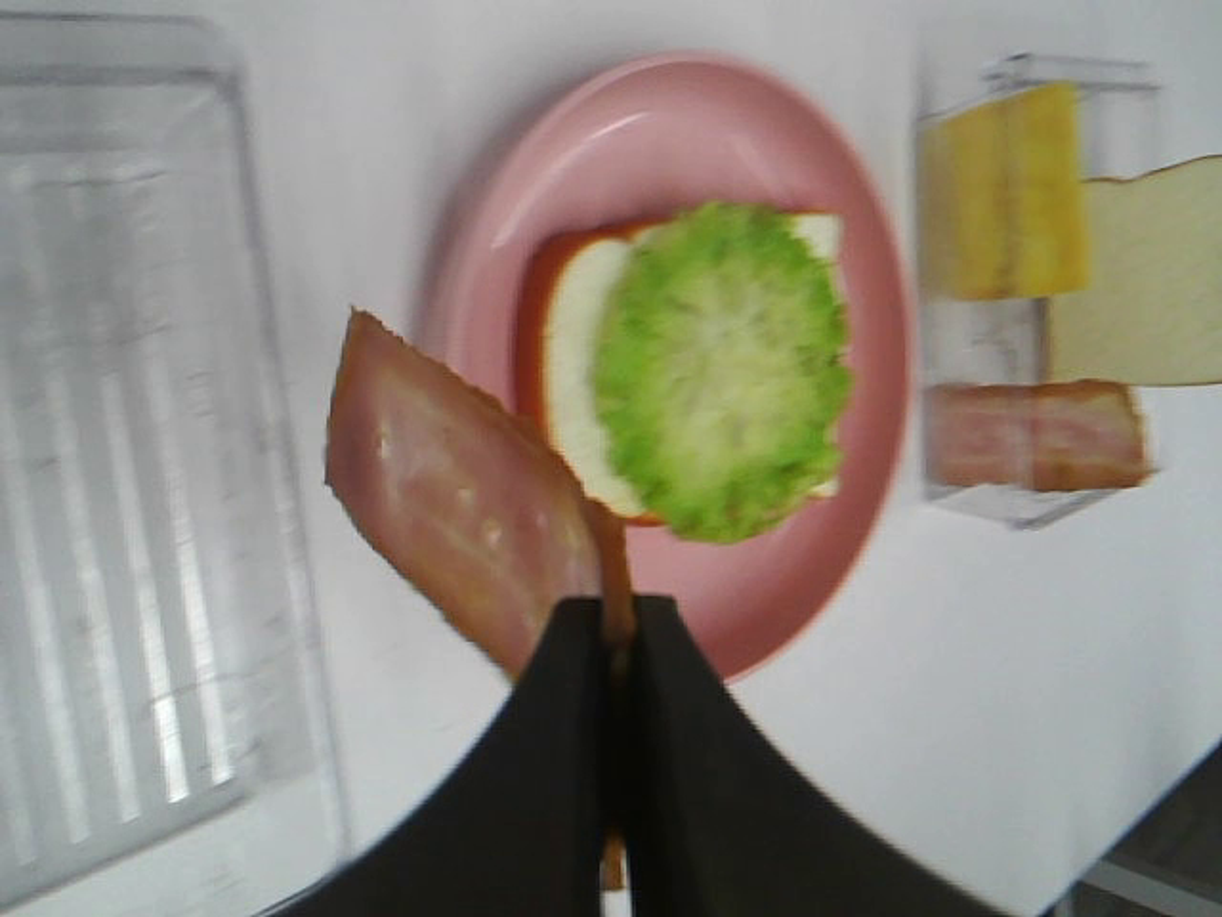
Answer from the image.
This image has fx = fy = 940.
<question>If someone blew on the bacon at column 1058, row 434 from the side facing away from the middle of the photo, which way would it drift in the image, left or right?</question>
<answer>Left</answer>
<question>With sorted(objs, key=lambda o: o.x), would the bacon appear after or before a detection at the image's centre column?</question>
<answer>After</answer>
